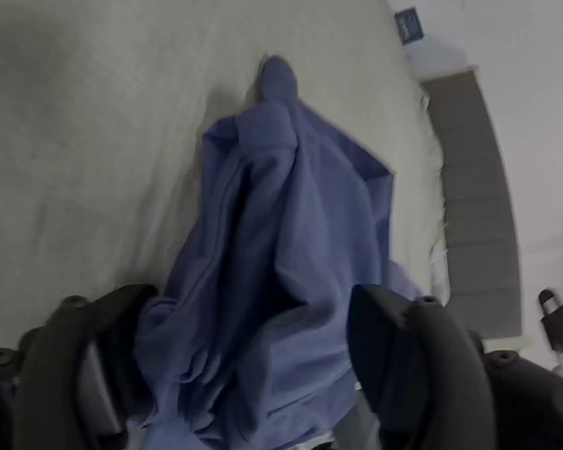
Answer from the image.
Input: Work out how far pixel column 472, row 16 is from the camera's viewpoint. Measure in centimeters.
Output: 91.8 centimeters
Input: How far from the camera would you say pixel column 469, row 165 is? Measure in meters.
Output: 1.001 meters
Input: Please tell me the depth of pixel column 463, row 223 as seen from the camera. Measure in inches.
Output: 37.5 inches
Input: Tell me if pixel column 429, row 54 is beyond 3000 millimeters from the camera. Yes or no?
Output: No
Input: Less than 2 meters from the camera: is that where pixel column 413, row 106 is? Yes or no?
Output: Yes
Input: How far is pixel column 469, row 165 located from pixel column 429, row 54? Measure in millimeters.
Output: 585 millimeters
